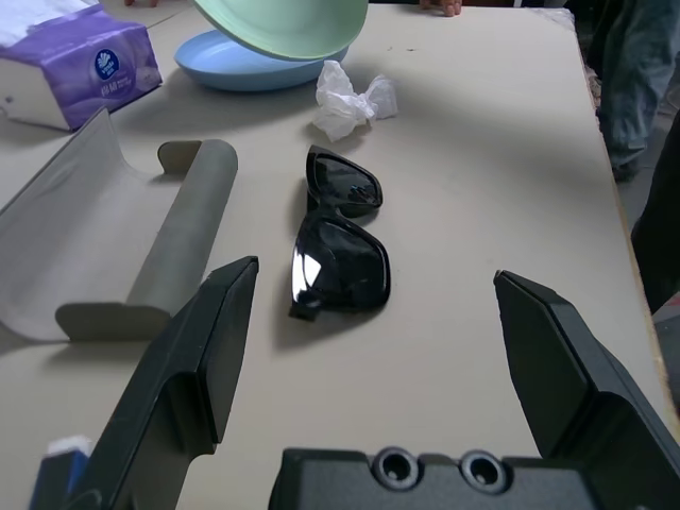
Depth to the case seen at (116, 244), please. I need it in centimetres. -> 26.0
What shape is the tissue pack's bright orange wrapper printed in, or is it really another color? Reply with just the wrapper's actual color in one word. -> Purple
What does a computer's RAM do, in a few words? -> Temporarily stores data in use
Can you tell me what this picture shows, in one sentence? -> A robot gripper is held over a pale table with black sunglasses, an open grey case, a purple tissue pack, a crumpled white tissue, and green and blue dishes on it.
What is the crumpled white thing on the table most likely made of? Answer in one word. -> Tissue
